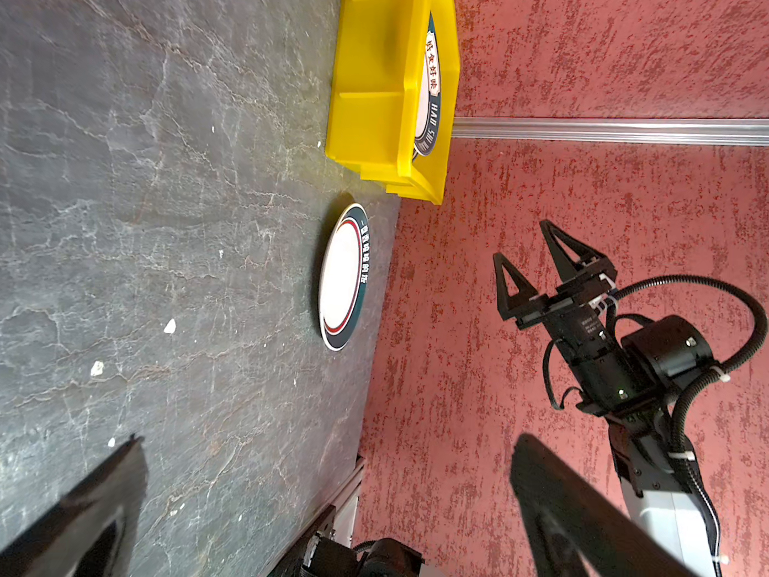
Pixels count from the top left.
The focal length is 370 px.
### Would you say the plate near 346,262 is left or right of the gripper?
right

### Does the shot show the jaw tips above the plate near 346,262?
no

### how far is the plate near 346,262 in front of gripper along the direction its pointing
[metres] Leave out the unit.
0.383

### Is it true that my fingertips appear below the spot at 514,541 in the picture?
no

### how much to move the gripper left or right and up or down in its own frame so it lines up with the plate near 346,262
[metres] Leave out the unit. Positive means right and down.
0.029, 0.160

